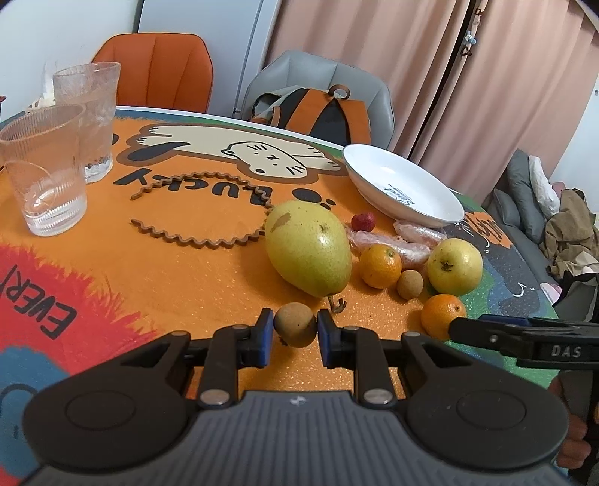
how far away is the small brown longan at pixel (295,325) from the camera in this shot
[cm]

13.2

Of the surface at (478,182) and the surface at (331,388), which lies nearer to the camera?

surface at (331,388)

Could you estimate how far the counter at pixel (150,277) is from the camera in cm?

18.8

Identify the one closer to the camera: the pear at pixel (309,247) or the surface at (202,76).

pear at pixel (309,247)

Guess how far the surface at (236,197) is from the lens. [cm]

29.2

